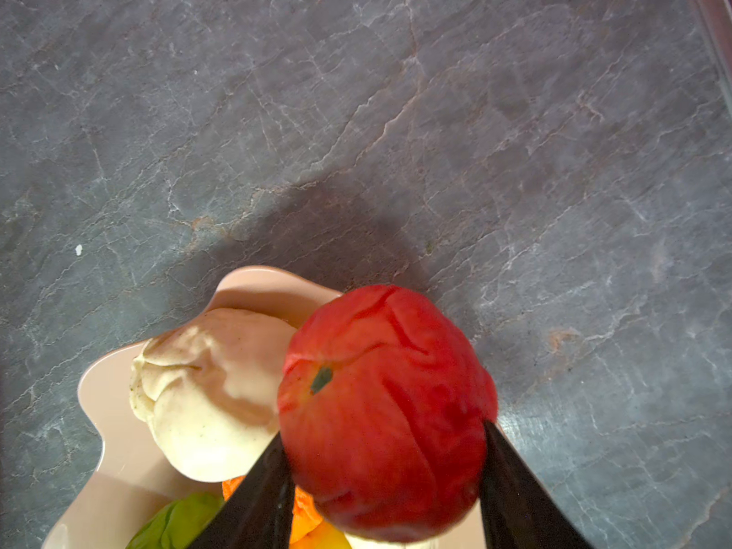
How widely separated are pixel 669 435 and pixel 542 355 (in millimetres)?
89

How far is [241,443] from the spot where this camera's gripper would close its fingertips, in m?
0.061

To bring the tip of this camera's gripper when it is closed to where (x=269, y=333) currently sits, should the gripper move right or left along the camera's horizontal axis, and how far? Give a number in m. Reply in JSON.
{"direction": "left", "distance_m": 0.048}

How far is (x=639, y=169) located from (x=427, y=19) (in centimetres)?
16.6

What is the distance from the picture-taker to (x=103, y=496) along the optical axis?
181 millimetres

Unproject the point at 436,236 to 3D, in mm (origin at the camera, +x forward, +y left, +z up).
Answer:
(204, -48, 24)

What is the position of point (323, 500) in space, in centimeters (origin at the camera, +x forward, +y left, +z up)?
(7.5, 1.0, -5.0)

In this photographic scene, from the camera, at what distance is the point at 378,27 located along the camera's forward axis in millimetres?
207

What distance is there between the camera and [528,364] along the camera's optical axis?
197mm

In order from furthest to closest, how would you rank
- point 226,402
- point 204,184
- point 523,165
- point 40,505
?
point 40,505, point 204,184, point 523,165, point 226,402

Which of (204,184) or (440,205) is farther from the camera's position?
(204,184)

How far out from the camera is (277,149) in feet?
0.716

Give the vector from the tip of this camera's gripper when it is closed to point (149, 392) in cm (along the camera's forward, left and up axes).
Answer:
(4.9, 10.0, -0.1)

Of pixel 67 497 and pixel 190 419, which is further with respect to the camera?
pixel 67 497

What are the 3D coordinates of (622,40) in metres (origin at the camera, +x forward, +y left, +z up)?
(0.185, -0.165, 0.141)

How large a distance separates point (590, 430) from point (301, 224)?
0.228m

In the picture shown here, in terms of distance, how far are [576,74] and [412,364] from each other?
219 millimetres

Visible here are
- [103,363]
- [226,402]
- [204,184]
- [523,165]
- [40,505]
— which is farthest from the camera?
[40,505]

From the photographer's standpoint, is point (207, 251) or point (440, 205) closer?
point (440, 205)

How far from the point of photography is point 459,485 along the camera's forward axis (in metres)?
0.075

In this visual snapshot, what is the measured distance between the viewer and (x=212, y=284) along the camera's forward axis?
0.742 ft

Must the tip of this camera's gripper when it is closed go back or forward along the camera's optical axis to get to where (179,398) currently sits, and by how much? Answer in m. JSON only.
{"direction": "forward", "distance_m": 0.037}

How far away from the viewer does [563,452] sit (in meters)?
0.195

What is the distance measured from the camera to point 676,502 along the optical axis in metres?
0.186

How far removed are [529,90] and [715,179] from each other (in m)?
0.126

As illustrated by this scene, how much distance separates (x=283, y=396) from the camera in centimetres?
8.8

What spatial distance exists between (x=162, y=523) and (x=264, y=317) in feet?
0.379
